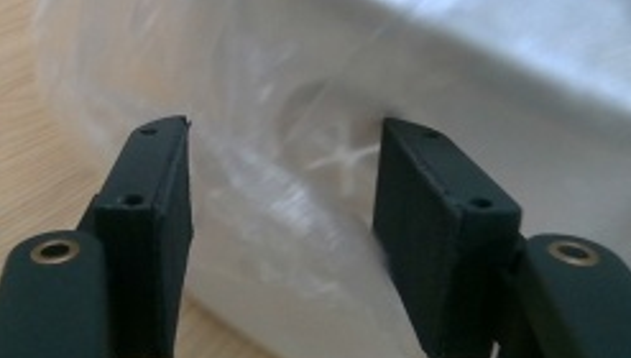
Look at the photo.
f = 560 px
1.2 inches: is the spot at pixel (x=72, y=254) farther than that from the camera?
yes
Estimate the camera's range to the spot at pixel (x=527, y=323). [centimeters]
about 7.9 centimeters
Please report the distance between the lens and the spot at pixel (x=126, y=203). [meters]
about 0.080 meters
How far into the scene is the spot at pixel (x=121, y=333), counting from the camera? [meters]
about 0.083 meters
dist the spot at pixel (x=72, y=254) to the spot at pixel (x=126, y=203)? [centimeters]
about 1.1 centimeters
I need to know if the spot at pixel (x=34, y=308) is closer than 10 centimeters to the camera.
yes
